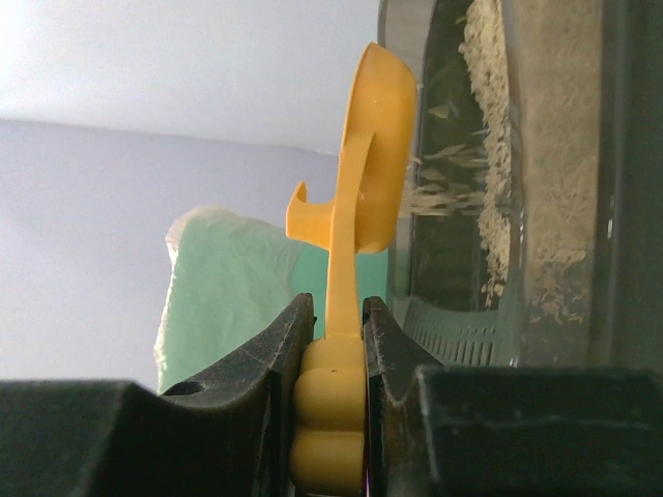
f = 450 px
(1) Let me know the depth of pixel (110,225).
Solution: 93.6 cm.
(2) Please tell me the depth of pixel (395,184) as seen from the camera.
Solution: 19.8 cm.
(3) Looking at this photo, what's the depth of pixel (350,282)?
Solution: 13.4 cm.
